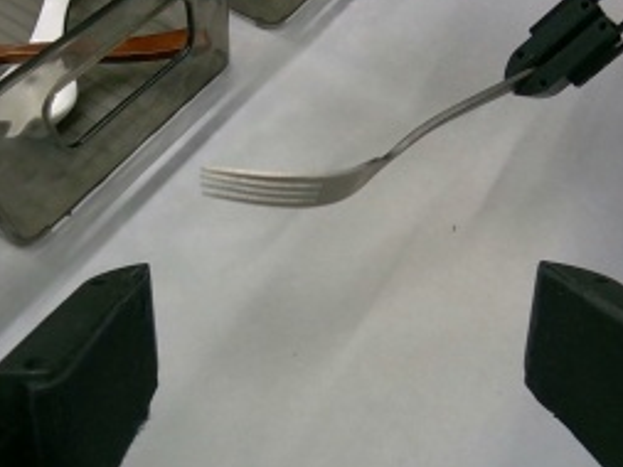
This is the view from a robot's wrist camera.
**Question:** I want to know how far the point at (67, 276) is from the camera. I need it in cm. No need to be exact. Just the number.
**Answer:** 22

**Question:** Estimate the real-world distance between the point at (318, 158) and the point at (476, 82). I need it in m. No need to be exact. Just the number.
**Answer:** 0.11

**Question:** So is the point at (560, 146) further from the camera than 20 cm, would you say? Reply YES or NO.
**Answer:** YES.

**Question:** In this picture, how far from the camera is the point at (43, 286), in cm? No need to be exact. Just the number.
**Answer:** 22

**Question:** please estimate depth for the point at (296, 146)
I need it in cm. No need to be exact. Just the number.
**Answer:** 27

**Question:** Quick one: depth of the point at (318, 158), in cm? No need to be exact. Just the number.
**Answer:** 27

